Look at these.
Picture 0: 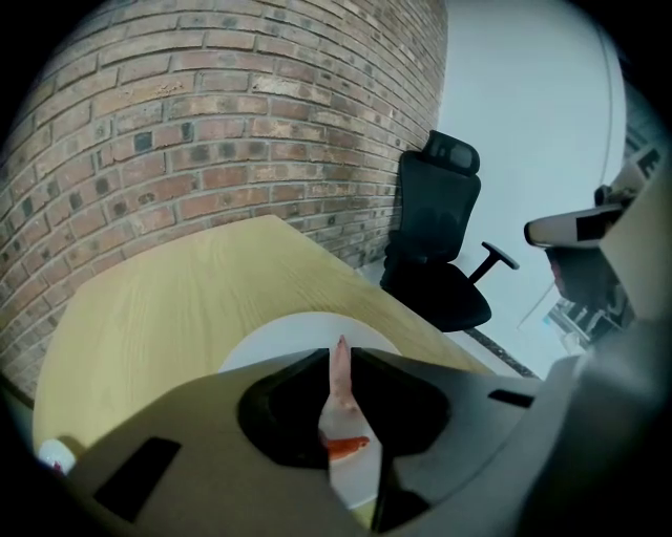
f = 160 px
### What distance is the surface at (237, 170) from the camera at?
~31.9 cm

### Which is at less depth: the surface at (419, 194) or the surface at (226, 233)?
The surface at (226, 233)

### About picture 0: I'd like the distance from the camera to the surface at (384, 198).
~76.3 cm

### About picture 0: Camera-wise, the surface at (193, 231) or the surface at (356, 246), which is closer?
The surface at (193, 231)

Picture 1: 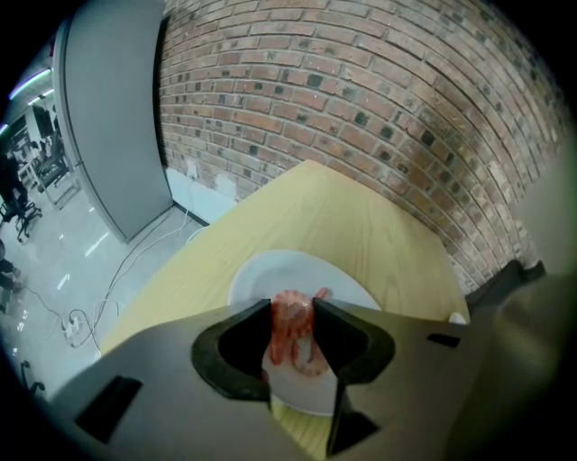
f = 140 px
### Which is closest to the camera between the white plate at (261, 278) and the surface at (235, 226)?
The white plate at (261, 278)

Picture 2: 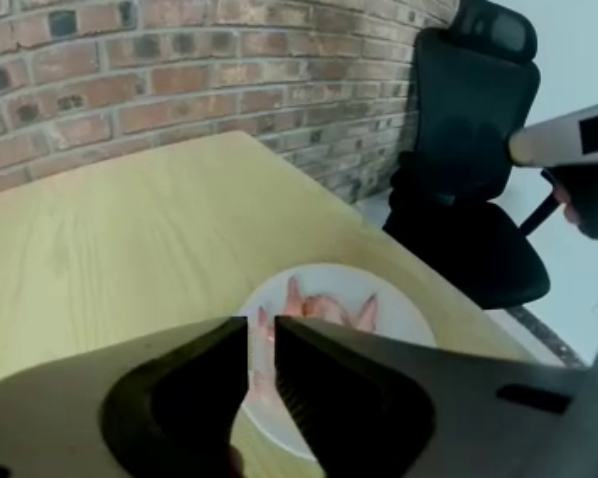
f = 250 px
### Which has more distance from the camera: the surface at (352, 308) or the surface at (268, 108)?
The surface at (268, 108)

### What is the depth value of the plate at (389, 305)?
~21.7 cm

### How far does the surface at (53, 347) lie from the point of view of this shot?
~15.0 cm

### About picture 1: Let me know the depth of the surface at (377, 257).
~20.0 cm

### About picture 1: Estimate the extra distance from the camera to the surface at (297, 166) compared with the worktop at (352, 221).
~11.9 cm

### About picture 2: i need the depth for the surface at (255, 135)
~54.2 cm

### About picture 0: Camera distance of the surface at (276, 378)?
~6.0 cm

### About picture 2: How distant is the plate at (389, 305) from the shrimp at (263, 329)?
~10.6 cm

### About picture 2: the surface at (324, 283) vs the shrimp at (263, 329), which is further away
The surface at (324, 283)

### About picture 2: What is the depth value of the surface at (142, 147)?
~39.8 cm

